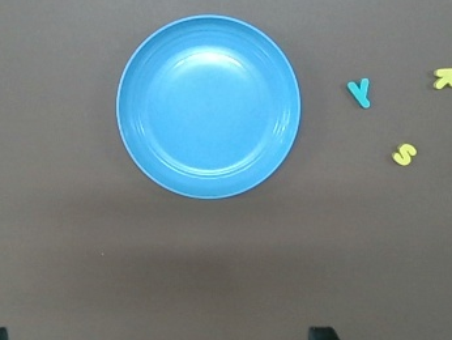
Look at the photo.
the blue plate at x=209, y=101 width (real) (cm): 19.6
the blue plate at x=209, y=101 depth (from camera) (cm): 56.3
